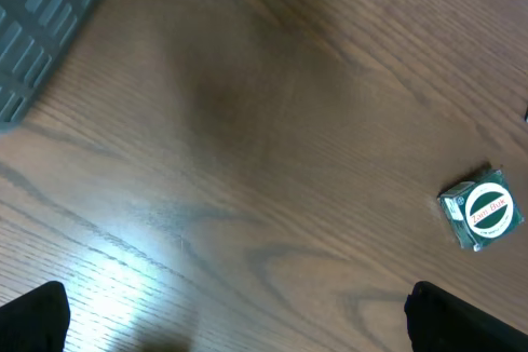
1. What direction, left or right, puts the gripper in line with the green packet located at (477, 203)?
right
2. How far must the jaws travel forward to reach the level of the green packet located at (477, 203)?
9.2 inches
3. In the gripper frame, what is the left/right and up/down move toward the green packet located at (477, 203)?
right 9.7 inches and down 4.1 inches
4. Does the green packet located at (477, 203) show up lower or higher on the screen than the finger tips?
higher
